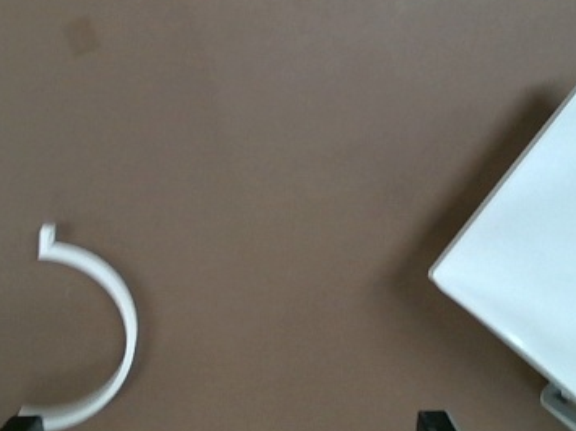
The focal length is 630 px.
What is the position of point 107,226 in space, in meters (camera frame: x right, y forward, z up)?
(-0.160, 0.557, -0.009)

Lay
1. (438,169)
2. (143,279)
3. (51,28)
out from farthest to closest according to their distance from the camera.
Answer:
(438,169) → (143,279) → (51,28)

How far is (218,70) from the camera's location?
0.56 meters

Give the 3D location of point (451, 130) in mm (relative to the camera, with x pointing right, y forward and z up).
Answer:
(158, 607, 83)

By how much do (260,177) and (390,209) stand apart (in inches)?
5.10

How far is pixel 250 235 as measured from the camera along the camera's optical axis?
58.2 cm

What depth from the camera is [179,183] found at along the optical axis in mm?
563

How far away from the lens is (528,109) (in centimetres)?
61.9

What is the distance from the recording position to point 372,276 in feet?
2.00

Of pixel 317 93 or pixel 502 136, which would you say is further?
pixel 502 136

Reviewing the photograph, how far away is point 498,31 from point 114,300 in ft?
1.45

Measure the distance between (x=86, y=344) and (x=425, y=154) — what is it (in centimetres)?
36.1

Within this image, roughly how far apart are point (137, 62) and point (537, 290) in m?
0.42

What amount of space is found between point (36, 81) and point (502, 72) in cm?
43.2

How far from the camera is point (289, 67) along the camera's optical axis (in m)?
0.57

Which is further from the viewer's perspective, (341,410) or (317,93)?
(341,410)

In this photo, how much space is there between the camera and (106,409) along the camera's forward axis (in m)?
0.58

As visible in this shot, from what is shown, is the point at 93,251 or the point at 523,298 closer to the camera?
the point at 93,251

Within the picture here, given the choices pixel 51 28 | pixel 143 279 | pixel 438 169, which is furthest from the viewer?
pixel 438 169

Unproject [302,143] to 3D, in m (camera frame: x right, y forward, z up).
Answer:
(0.013, 0.580, 0.067)

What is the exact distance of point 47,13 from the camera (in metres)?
0.52

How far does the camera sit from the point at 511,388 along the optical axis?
654 millimetres

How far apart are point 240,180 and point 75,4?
0.21 m
